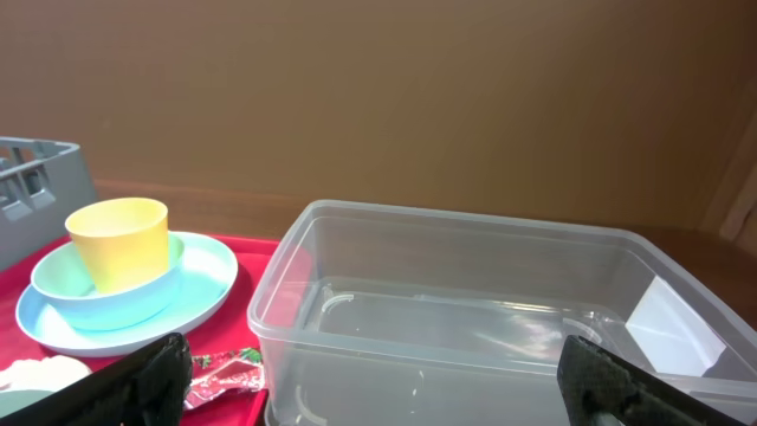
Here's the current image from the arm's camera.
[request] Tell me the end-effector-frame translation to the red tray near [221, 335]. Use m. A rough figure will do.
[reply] Left 0.14 metres, down 0.17 metres, forward 0.19 metres
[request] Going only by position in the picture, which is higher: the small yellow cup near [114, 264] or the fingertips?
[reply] The small yellow cup near [114, 264]
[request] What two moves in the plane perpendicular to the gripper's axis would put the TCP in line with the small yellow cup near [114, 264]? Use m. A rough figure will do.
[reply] Left 0.22 metres, down 0.10 metres
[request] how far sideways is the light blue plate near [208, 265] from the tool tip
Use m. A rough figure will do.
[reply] Left 0.18 metres
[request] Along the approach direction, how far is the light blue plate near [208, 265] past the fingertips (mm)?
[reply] 282 millimetres
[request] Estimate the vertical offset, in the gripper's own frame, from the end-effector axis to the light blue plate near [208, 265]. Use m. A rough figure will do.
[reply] Down 0.16 metres
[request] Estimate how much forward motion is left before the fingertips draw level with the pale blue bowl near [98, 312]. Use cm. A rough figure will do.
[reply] 17 centimetres
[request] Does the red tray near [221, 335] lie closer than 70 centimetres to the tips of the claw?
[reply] Yes
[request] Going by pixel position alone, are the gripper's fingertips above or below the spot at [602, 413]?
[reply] Above
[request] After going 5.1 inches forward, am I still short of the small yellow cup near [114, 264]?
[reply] Yes
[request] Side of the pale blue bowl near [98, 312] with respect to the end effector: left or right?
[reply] Left
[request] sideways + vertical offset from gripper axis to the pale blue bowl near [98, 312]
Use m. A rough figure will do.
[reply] Left 0.22 metres, down 0.13 metres
